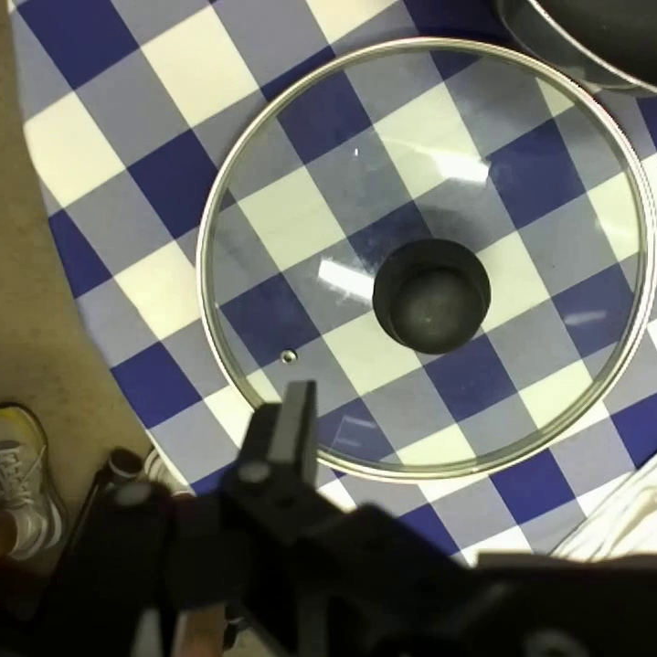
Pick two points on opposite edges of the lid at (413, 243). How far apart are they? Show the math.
Real size ≈ 24.4 cm
Edge pixels: (257, 117), (600, 395)
Size in the image = √((600 − 257)² + (395 − 117)²) = 442 px
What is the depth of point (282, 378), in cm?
38.5
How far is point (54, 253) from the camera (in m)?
1.075
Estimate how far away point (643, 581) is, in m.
0.094
